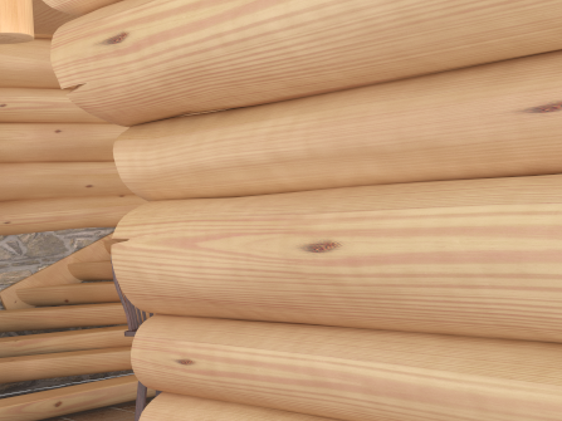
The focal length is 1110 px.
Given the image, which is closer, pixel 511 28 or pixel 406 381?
pixel 511 28

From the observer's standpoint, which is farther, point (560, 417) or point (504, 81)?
point (504, 81)

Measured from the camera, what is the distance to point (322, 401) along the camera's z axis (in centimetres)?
354

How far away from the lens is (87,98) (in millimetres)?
4638

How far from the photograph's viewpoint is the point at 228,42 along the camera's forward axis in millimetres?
3725

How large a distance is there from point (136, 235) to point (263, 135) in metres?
0.80

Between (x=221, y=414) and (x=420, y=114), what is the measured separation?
4.77ft

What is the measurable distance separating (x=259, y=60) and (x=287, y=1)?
0.28 metres

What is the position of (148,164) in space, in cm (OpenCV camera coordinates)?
(-52, -18, 445)

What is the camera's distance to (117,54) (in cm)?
435

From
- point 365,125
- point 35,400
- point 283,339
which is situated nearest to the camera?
point 365,125

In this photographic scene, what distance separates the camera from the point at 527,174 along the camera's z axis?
9.90 ft

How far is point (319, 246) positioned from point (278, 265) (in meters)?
0.22

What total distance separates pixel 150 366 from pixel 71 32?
1436mm

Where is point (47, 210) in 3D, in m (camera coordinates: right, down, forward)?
(-2.12, 0.00, 10.37)

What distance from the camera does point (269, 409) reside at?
391 centimetres

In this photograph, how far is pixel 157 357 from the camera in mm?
4322

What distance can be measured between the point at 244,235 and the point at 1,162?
6.86 metres

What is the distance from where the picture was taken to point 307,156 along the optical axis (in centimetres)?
365

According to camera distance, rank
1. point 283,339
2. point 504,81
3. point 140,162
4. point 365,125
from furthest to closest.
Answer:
point 140,162 > point 283,339 > point 365,125 > point 504,81

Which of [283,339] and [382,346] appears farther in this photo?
[283,339]

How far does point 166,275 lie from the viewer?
13.7 ft

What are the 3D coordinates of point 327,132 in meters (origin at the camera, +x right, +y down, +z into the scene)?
(0.15, -0.25, 3.56)
